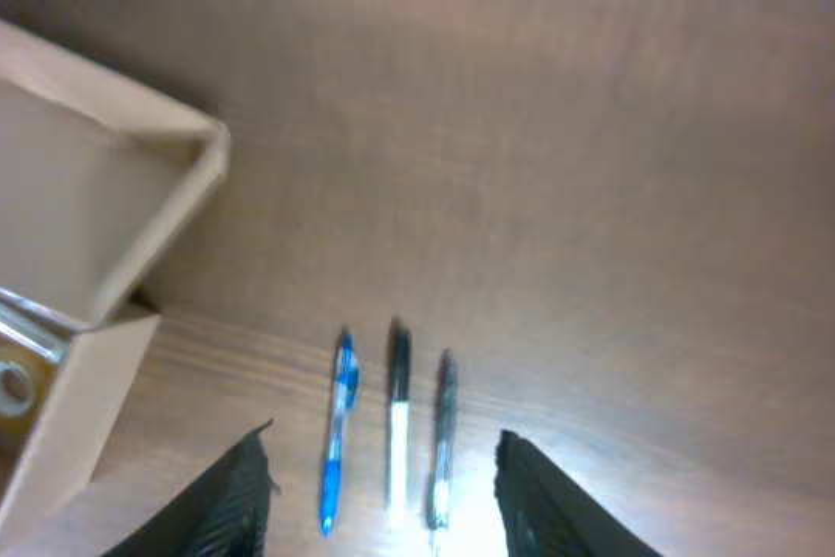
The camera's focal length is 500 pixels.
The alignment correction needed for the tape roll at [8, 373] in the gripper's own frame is 0.259 m left and 0.130 m down.
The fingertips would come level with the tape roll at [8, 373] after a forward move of 0.207 m.
